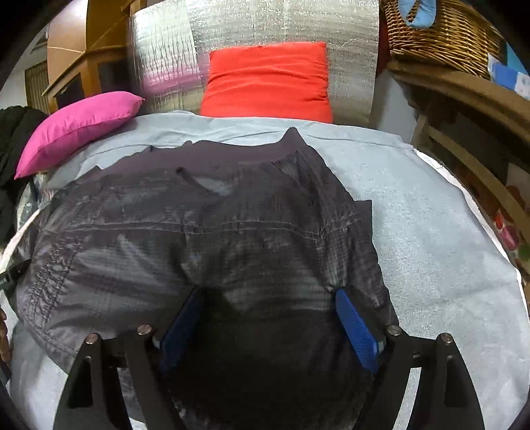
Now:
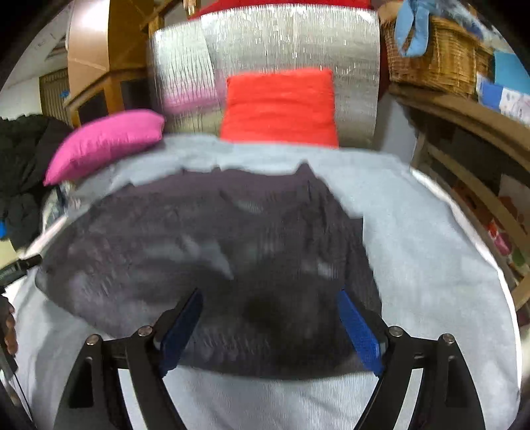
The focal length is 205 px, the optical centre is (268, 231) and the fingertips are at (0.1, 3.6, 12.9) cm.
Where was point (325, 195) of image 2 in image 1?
[322, 172]
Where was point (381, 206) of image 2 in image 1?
[389, 188]
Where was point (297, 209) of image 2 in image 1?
[288, 191]
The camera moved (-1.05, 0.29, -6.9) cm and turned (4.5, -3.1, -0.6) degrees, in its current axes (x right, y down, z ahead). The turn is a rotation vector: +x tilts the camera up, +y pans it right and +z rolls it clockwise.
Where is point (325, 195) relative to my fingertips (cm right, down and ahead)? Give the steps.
Same point in image 1: (322, 172)
Lens distortion: small
Corrected for the turn = (322, 172) rotated by (-4.5, 3.1, 0.6) degrees = (333, 189)
Parallax in x = 333 - 325 = 8 px, too small to triangulate
Estimated depth ≈ 26.2 cm
Right of the camera ≈ 7.5 cm
Down from the camera ≈ -4.8 cm
Offset = (right, down, depth) - fingertips = (7.5, -4.8, 26.2) - (0.1, 3.6, 12.9) = (7.4, -8.4, 13.3) cm
Between the fingers? no
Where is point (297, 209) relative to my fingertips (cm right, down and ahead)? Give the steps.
Same point in image 1: (288, 191)
Lens distortion: small
Corrected for the turn = (288, 191) rotated by (-4.5, 3.1, 0.6) degrees = (299, 208)
Parallax in x = 299 - 297 = 2 px, too small to triangulate
Estimated depth ≈ 24.4 cm
Right of the camera = (x - centre x) · depth / focal length = (297 - 268) · 24.4 / 205 = 3.5 cm
Down from the camera = (y - centre y) · depth / focal length = (209 - 231) · 24.4 / 205 = -2.6 cm
Offset = (right, down, depth) - fingertips = (3.5, -2.6, 24.4) - (0.1, 3.6, 12.9) = (3.4, -6.2, 11.5) cm
Between the fingers? no
